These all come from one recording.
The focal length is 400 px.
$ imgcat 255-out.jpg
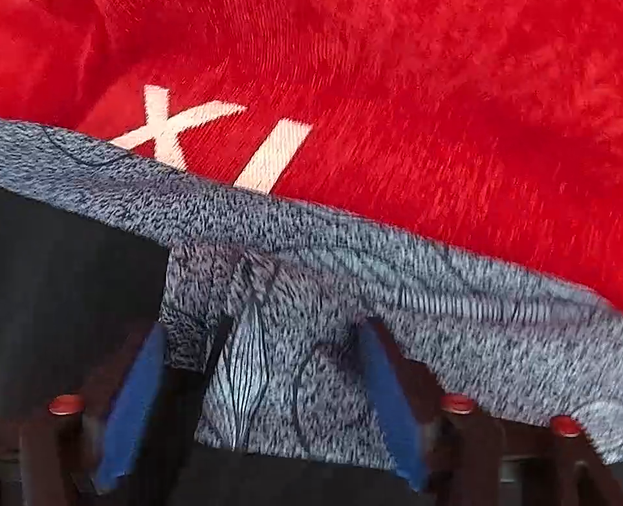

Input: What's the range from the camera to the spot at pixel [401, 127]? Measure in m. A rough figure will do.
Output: 0.17 m
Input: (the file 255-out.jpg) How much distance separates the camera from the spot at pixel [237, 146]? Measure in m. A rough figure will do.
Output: 0.17 m
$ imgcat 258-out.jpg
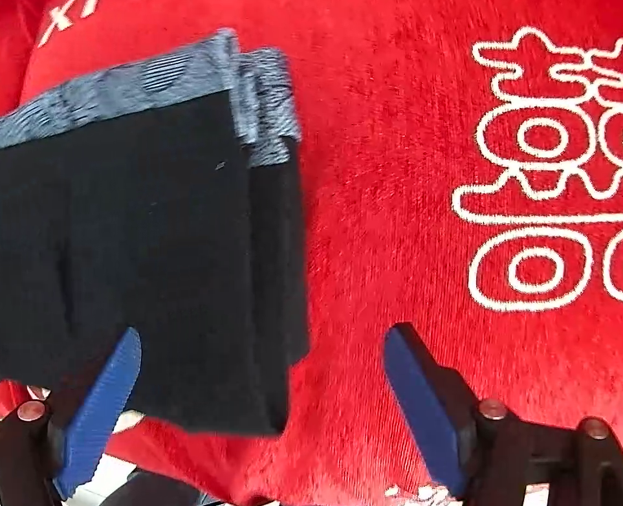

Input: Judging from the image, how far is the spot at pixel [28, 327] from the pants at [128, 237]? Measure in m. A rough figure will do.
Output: 0.09 m
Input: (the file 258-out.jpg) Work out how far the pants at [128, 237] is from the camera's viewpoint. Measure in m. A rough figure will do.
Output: 0.16 m
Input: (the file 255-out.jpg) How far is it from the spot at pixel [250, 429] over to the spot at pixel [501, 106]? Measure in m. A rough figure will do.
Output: 0.15 m
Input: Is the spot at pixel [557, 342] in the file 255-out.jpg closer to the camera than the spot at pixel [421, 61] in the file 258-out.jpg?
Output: yes
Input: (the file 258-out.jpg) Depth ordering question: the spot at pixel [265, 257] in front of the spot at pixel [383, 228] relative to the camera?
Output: yes
